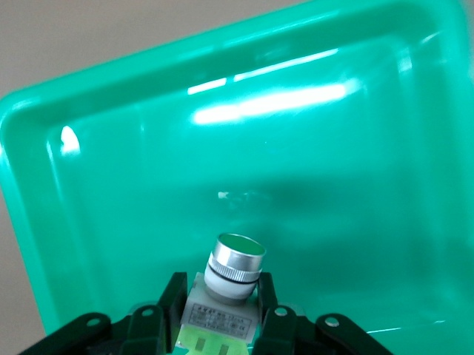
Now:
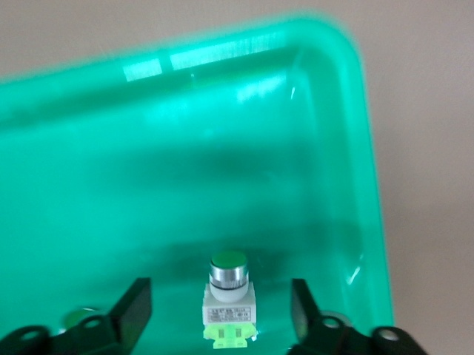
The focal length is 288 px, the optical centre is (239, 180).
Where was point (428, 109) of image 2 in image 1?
out of view
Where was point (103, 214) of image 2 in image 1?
[205, 179]
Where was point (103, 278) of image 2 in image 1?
[200, 241]
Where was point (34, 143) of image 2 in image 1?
[153, 112]
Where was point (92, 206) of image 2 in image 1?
[196, 171]
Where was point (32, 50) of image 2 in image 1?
[160, 34]
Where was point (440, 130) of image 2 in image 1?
out of view
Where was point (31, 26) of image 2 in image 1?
[162, 14]
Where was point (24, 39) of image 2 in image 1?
[155, 25]
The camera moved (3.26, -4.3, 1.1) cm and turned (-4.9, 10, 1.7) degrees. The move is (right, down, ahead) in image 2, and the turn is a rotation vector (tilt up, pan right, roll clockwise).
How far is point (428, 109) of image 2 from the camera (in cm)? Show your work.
Match in image 1: out of view, so can't triangulate
Estimated depth ≈ 20.1 cm
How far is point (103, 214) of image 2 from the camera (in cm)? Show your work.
Match in image 1: (205, 179)
Lens distortion: small
With the camera's turn undone = (205, 179) rotated by (4.9, -10, -1.7) degrees = (152, 156)
Shift in y = 156 - 214 = -58 px
Pixels from centre = 156 - 180 = -24 px
Depth = (focal length · move down - pixels from centre · move ahead) / shift = (288 · (-4.3) - (-24) · 1.1) / (-58) = (-1238.4 - (-26.4)) / (-58) = -1212 / (-58) = 20.9 cm
